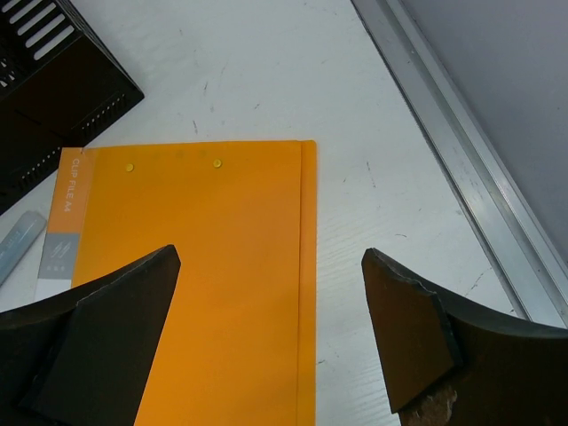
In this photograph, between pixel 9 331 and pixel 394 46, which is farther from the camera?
pixel 394 46

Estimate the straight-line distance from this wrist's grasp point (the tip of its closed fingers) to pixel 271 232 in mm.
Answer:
146

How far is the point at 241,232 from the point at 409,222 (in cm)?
13.9

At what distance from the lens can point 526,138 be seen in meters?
0.276

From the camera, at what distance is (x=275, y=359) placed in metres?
0.271

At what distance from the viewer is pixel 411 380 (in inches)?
3.82

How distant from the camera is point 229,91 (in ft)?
1.118

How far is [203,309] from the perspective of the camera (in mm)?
287

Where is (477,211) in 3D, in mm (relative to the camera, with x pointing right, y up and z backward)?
(156, 5, -277)

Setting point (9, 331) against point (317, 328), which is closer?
point (9, 331)

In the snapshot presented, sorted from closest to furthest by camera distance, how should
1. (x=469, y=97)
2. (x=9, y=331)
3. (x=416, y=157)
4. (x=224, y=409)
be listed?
(x=9, y=331)
(x=224, y=409)
(x=416, y=157)
(x=469, y=97)

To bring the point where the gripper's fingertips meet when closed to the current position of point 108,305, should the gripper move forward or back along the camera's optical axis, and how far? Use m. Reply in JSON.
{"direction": "back", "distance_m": 0.057}

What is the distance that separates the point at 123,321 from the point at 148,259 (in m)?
0.028

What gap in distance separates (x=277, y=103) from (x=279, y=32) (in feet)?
0.267

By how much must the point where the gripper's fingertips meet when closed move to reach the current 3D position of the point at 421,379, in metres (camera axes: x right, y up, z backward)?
(0.042, -0.026, 0.059)

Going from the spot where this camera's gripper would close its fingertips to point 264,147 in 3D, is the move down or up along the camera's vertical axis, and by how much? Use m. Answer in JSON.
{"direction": "up", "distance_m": 0.080}

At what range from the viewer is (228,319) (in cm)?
28.2

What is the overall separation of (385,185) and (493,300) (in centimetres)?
11.9

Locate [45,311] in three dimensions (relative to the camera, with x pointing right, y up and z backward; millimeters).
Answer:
(-55, -22, -80)

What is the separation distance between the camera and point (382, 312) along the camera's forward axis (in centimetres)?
12.3

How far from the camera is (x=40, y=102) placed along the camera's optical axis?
11.42 inches

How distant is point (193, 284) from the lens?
0.960 feet

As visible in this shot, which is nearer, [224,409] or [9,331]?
[9,331]

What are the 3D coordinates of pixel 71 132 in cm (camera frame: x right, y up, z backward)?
(-20.5, 8.2, -33.1)

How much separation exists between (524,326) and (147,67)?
0.398 metres

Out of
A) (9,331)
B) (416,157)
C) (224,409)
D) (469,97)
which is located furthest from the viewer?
(469,97)

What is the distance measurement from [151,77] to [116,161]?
0.332 feet
